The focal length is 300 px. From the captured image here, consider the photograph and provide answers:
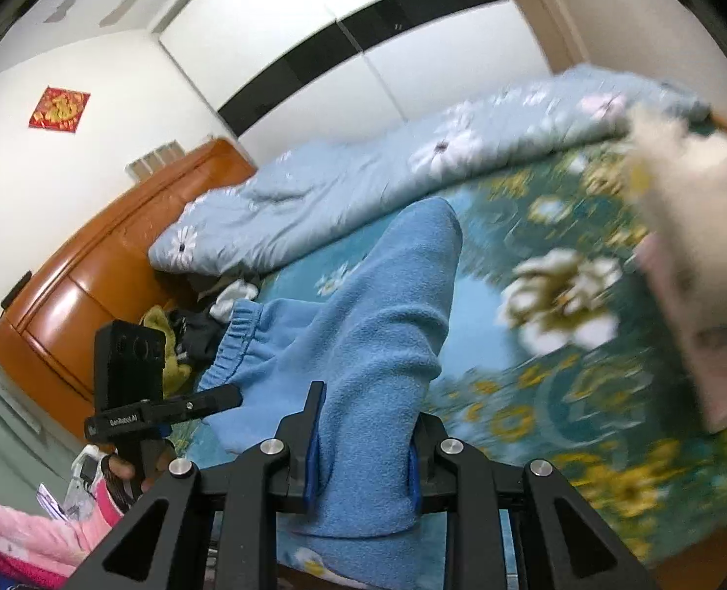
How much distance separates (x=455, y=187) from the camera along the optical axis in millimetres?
633

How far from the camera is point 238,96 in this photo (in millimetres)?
1617

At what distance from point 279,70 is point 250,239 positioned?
4.580 ft

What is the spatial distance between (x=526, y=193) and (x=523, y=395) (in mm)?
392

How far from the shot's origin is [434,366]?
0.309 feet

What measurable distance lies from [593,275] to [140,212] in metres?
1.46

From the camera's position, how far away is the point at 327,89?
1547 mm

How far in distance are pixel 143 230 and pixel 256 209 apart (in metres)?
0.51

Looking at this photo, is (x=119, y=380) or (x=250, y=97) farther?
(x=250, y=97)

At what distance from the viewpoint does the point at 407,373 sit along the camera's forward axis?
0.297ft

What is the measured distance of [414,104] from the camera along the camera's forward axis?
1.53 m

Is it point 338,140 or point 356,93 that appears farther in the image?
point 338,140

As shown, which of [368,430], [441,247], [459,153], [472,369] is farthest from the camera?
[459,153]

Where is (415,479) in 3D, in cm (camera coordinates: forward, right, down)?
(7.2, 1.5, 5.1)

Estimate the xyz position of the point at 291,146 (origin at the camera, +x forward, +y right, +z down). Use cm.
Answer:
(182.4, -47.9, -101.4)

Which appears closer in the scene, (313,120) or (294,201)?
(294,201)

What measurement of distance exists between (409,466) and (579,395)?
21.7cm

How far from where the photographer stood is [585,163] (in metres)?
0.43

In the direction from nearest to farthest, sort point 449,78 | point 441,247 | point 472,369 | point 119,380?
point 441,247, point 119,380, point 472,369, point 449,78

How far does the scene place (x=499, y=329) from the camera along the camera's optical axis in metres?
0.31

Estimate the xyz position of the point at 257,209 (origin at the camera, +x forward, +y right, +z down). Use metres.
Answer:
(1.054, -0.395, -0.327)

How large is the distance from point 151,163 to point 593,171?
5.967ft

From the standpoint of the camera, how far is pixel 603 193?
35.0cm
